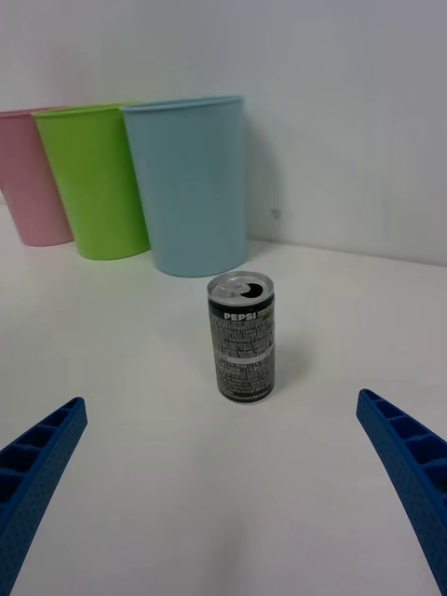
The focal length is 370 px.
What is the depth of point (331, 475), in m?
0.25
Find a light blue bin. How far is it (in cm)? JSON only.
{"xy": [190, 170], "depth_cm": 45.0}
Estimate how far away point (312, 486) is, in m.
0.25
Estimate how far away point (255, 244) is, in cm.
61.4
